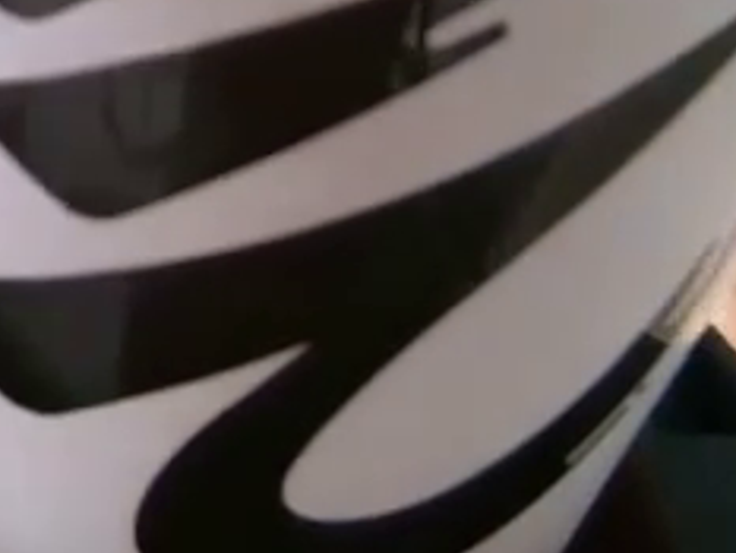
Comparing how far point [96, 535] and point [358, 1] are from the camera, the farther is point [96, 535].
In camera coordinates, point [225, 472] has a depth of 0.064 m.
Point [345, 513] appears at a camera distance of 0.069 m.
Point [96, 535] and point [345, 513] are 0.016 m apart.
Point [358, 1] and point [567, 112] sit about 0.013 m from each other.
